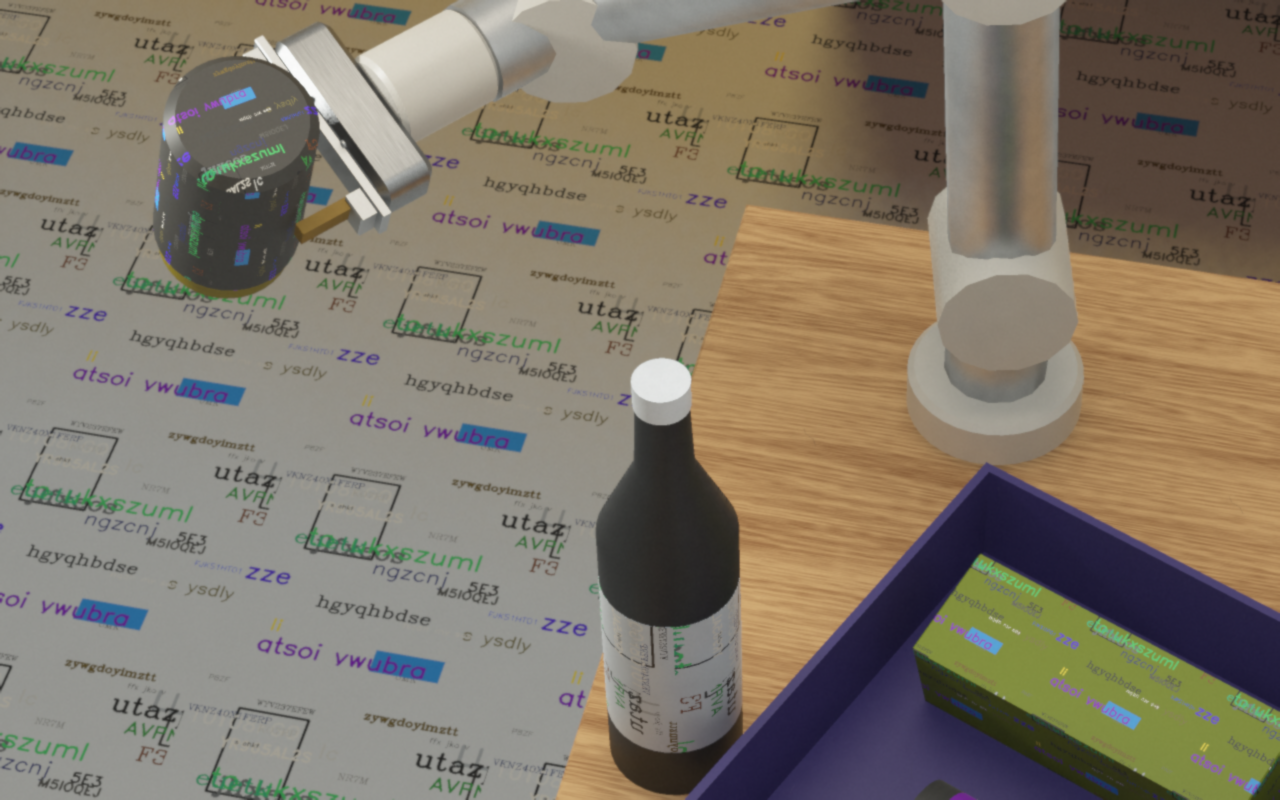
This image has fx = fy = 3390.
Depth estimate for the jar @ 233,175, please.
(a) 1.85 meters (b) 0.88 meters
a
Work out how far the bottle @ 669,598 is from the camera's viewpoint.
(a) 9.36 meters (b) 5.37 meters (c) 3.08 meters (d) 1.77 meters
d
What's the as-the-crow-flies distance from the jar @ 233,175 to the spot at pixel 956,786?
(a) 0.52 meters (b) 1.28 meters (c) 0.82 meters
a
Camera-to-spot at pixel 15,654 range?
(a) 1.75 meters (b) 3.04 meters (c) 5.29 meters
b
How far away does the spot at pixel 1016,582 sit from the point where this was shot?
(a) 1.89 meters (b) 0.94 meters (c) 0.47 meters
a
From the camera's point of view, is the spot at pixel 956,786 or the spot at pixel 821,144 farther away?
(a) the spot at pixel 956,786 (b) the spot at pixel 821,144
b
